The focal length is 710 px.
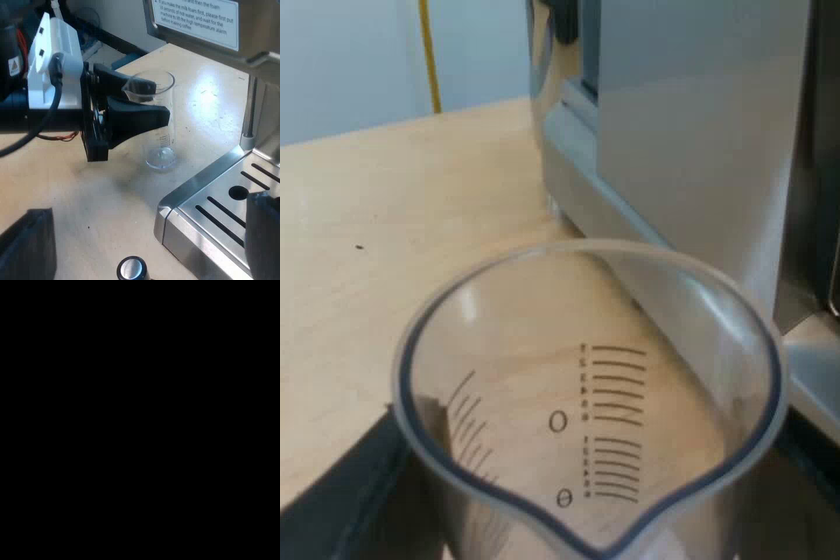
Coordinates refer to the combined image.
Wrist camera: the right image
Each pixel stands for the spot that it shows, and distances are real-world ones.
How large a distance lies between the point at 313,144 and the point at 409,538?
37.5cm

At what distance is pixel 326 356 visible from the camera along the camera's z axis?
0.283m

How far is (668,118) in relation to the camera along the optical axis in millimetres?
224

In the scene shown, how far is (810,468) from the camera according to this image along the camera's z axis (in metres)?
0.090

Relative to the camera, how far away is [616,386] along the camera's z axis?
12.9cm

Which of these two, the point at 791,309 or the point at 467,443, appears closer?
the point at 467,443

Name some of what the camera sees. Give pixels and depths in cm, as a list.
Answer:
- pale wooden worktop (322, 234): 35.3 cm
- brushed-steel espresso machine (695, 140): 21.3 cm

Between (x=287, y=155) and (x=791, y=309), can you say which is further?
(x=287, y=155)

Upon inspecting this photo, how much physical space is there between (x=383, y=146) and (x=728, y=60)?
0.278 meters

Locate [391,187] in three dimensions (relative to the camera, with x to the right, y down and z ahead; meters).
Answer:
(-0.091, -0.050, 0.386)

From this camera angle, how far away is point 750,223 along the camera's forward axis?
198 mm

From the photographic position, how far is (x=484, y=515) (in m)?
0.085

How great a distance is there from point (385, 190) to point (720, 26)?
238 millimetres

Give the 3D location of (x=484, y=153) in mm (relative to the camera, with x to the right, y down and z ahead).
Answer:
(-43, -73, 411)

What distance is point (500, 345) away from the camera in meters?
0.124

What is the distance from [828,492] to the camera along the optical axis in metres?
0.085

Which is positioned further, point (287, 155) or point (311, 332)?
point (287, 155)

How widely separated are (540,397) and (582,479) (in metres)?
0.023
